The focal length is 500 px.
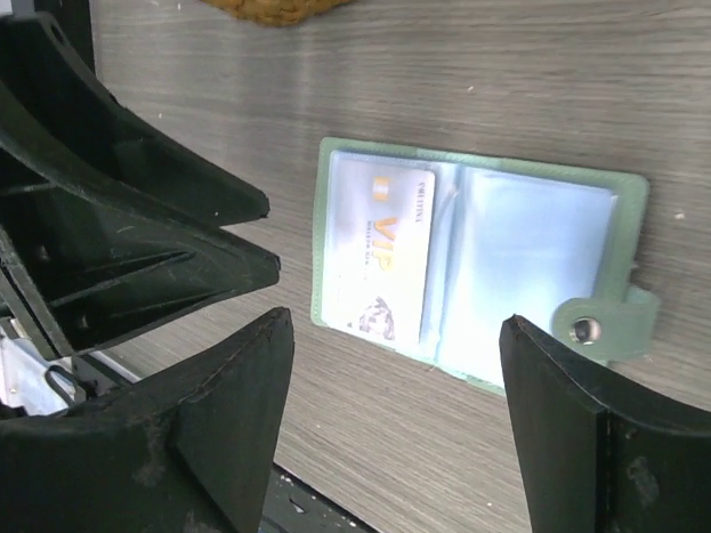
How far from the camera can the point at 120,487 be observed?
0.208 ft

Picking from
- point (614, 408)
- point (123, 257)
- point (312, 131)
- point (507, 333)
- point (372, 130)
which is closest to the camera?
point (614, 408)

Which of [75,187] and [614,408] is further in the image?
[75,187]

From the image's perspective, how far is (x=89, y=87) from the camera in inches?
8.29

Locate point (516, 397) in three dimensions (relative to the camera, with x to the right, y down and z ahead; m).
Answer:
(0.042, 0.034, 0.124)

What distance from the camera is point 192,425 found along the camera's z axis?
0.083m

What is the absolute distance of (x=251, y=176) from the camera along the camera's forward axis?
0.309m

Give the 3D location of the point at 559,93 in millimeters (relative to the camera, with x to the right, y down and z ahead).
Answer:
(81, -68, 186)

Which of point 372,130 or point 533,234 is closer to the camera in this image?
point 533,234

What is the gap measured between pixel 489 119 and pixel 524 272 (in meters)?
0.067

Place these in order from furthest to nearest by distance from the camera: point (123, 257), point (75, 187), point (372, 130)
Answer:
point (372, 130) → point (123, 257) → point (75, 187)

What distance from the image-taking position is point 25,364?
0.604m

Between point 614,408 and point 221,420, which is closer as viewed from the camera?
point 614,408

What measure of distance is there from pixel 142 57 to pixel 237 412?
1.098 ft

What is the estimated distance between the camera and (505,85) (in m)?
0.200

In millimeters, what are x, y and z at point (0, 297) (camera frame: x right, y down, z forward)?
(-121, 11, 182)

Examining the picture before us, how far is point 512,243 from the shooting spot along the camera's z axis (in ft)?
0.657

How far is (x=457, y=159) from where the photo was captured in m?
0.218

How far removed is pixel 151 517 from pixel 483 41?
0.664 ft

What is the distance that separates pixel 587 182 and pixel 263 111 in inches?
7.44

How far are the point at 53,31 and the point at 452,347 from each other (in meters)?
0.212

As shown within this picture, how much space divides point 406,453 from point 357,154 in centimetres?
16.1

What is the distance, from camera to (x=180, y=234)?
19.0cm
